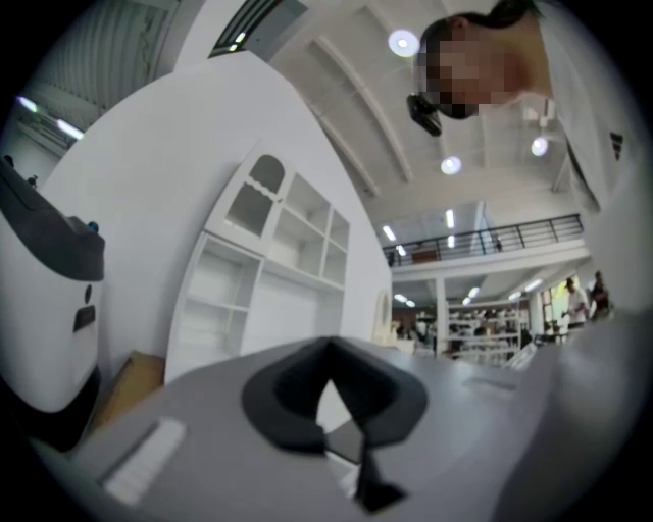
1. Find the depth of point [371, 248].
Around 90.8 in
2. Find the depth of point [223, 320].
Around 27.1 in
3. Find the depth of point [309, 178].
Around 54.0 in
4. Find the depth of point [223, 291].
Around 28.1 in
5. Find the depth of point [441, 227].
Around 209.2 in
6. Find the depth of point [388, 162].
Around 190.1 in
